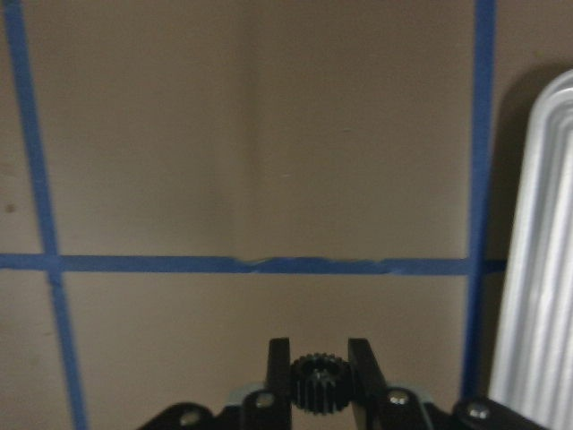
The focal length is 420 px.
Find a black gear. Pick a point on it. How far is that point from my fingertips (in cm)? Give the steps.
Where the fingertips would meet: pixel (318, 365), depth ≈ 16.0 cm
Black gear: pixel (320, 378), depth ≈ 12.7 cm
Ahead = object depth - fingertip depth = 12.7 - 16.0 = -3.3 cm
Right of the fingertips ≈ -0.2 cm
Down from the fingertips ≈ -0.8 cm
Straight-line distance = sqrt(ahead^2 + right^2 + down^2) = sqrt((-3.3)^2 + (-0.2)^2 + (-0.8)^2) = 3.4 cm
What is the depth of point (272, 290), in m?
0.267
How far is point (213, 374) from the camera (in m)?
0.282
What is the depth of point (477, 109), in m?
0.240
